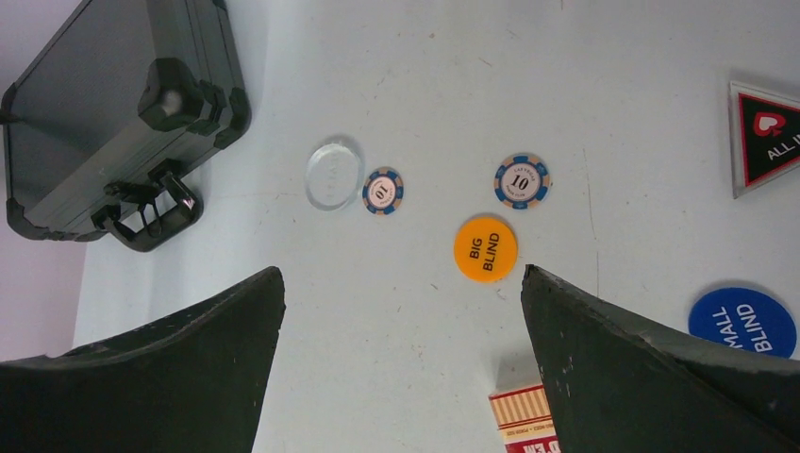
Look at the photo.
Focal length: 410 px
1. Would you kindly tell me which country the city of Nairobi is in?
Nairobi is in Kenya.
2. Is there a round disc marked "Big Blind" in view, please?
Yes, there is.
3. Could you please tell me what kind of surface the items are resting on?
A plain, pale, flat surface.
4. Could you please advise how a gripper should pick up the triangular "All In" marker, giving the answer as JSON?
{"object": "triangular All In marker", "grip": "pinch it gently by opposite edges", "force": "light to moderate", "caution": "avoid scraping the printed face"}
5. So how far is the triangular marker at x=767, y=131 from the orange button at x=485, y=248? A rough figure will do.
181 mm
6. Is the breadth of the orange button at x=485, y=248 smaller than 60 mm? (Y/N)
Y
